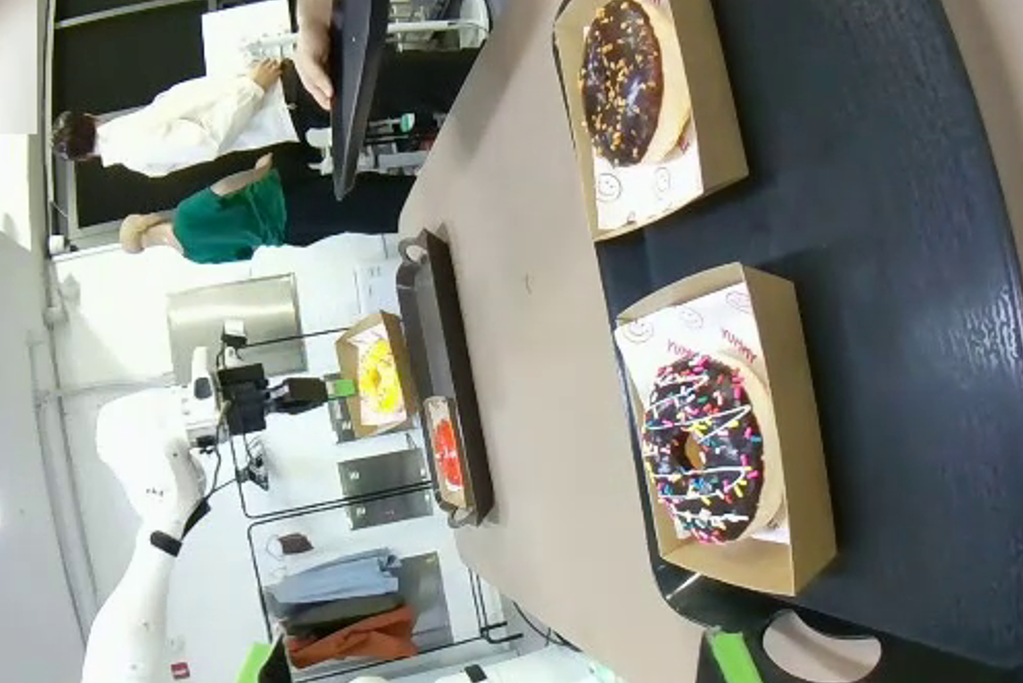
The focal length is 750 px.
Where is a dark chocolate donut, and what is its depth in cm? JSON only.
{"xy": [698, 407], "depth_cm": 34.1}
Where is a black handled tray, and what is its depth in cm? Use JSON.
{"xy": [869, 203], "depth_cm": 25.2}
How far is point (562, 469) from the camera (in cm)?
66.7
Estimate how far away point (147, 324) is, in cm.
428.6
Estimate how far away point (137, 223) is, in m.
2.99
